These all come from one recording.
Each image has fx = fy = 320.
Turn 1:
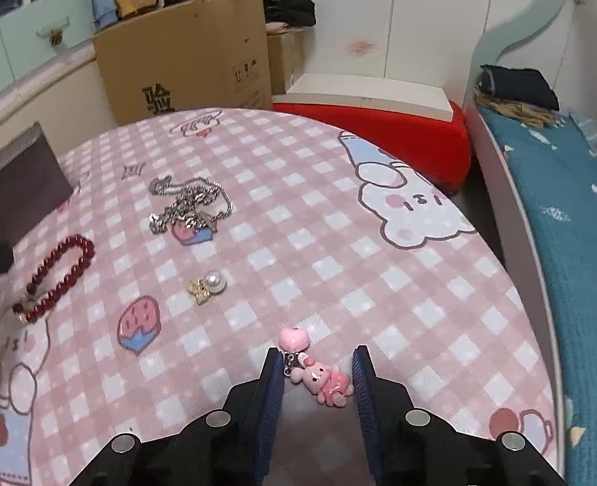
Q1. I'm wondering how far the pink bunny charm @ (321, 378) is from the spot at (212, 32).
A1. 0.799 meters

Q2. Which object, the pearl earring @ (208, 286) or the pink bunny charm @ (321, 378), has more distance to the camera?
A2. the pearl earring

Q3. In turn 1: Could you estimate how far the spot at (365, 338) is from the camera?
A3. 0.128 meters

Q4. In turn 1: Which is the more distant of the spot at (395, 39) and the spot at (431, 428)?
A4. the spot at (395, 39)

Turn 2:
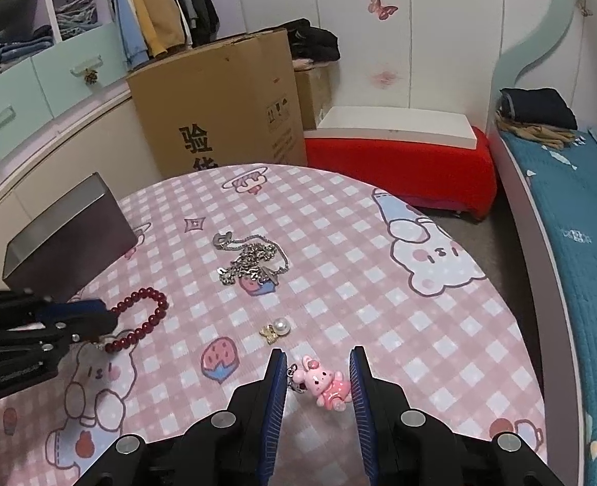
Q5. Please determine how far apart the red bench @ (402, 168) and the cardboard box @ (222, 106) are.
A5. 0.713 meters

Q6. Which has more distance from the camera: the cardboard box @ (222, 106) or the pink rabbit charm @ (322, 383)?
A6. the cardboard box

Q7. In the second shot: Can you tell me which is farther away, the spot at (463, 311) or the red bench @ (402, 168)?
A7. the red bench @ (402, 168)

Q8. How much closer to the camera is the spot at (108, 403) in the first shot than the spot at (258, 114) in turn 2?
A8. 0.709 meters

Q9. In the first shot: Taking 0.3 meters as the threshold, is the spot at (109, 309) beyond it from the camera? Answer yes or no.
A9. no

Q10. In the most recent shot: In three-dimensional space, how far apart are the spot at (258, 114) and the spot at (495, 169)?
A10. 0.921 meters

